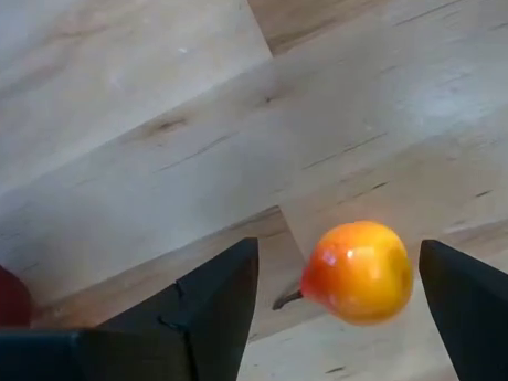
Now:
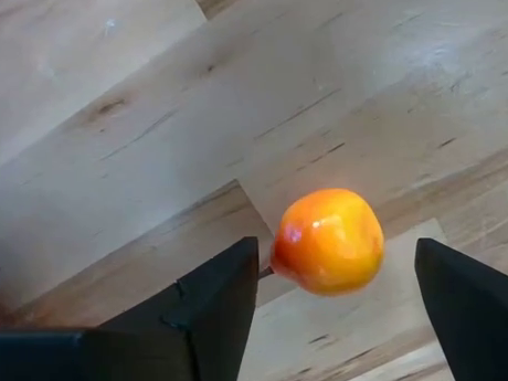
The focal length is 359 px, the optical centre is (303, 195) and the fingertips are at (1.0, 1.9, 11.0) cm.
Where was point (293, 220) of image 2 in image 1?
[326, 246]
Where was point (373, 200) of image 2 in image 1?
[407, 239]
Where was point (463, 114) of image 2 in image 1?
[501, 168]
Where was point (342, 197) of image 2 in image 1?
[377, 229]
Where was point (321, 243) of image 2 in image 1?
[352, 272]
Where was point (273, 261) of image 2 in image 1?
[303, 285]
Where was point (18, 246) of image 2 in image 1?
[59, 244]
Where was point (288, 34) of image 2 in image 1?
[345, 78]
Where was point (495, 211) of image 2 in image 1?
out of view
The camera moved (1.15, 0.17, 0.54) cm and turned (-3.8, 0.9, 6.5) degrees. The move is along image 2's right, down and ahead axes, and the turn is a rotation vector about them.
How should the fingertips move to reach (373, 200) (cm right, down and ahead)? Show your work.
Match in image 1: (407, 239)
Lens distortion: small
With the camera's turn undone = (407, 239) rotated by (3.8, -0.9, -6.5) degrees = (403, 203)
Parallax in x = 403 − 373 = 30 px
Pixels from centre = 403 − 303 = 100 px
Depth = (focal length × move right − pixels from centre × move ahead) ÷ parallax = (359 × 1.15 − 100 × 0.54) ÷ 30 = (412.85 − 54) ÷ 30 = 358.85 ÷ 30 = 12.0 cm
Right of the camera = (x − centre x) × depth ÷ focal length = (373 − 303) × 12.0 ÷ 359 = 2.3 cm
Down from the camera = (y − centre y) × depth ÷ focal length = (200 − 195) × 12.0 ÷ 359 = 0.2 cm
Offset = (right, down, depth) − fingertips = (2.3, 0.2, 12.0) − (1.0, 1.9, 11.0) = (1.3, -1.7, 1.0) cm
Between the fingers? no
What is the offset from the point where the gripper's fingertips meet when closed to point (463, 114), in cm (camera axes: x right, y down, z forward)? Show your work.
Match in image 1: (501, 168)
Lens distortion: small
With the camera's turn undone = (501, 168) rotated by (3.8, -0.9, -6.5) degrees = (490, 122)
Parallax in x = 490 − 463 = 27 px
Pixels from centre = 490 − 303 = 187 px
Depth = (focal length × move right − pixels from centre × move ahead) ÷ parallax = (359 × 1.15 − 187 × 0.54) ÷ 27 = (412.85 − 100.98) ÷ 27 = 311.87 ÷ 27 = 11.6 cm
Right of the camera = (x − centre x) × depth ÷ focal length = (463 − 303) × 11.6 ÷ 359 = 5.2 cm
Down from the camera = (y − centre y) × depth ÷ focal length = (114 − 195) × 11.6 ÷ 359 = -2.6 cm
Offset = (right, down, depth) − fingertips = (5.2, -2.6, 11.6) − (1.0, 1.9, 11.0) = (4.2, -4.5, 0.6) cm
Between the fingers? no
